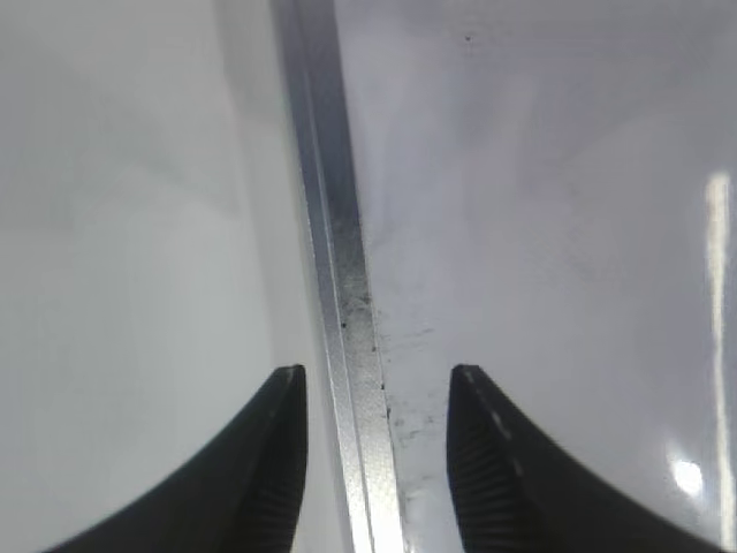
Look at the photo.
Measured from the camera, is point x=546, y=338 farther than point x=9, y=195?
Yes
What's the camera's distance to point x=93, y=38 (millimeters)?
Approximately 152 millimetres
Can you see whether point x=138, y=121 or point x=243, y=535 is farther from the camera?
Point x=138, y=121
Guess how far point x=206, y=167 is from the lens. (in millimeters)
Approximately 163 millimetres
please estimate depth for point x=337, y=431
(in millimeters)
Approximately 180 millimetres
